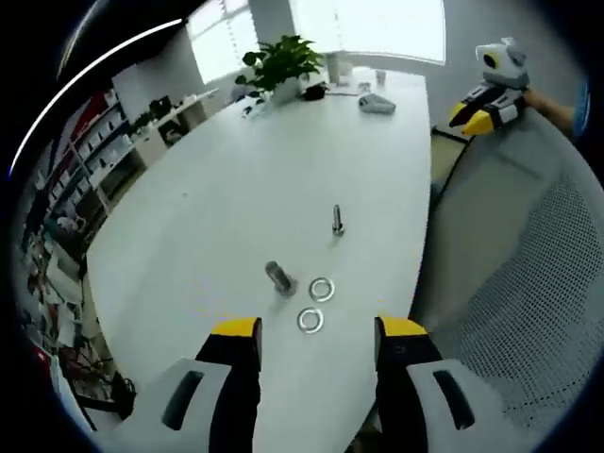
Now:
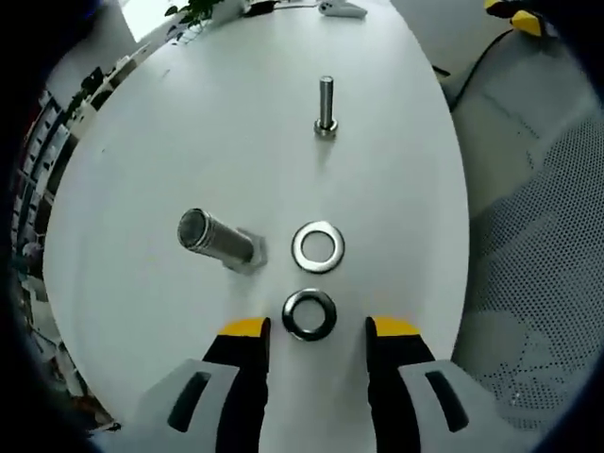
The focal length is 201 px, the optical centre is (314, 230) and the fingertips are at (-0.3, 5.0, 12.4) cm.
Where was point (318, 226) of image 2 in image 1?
[325, 280]
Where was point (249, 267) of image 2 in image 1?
[287, 293]
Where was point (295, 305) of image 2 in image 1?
[304, 317]
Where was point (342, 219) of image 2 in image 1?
[340, 281]
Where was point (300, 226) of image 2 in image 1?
[315, 279]
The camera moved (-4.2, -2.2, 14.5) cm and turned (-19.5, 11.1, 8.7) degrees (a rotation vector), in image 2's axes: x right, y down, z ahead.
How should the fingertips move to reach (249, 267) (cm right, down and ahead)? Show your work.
In image 1: (287, 293)
Lens distortion: too large to triangulate
Depth: about 14.0 cm
Right of the camera: about -4.8 cm
Down from the camera: about 2.7 cm
From the fingertips = (right, down, depth) - fingertips = (-4.8, 2.7, 14.0) - (-0.3, 5.0, 12.4) = (-4.5, -2.3, 1.6) cm
Between the fingers? no
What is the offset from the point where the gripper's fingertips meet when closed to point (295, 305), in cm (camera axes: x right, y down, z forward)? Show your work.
In image 1: (304, 317)
Lens distortion: too large to triangulate
Depth: about 13.1 cm
Right of the camera: about -1.3 cm
Down from the camera: about 5.1 cm
From the fingertips = (right, down, depth) - fingertips = (-1.3, 5.1, 13.1) - (-0.3, 5.0, 12.4) = (-1.0, 0.1, 0.7) cm
Between the fingers? maybe
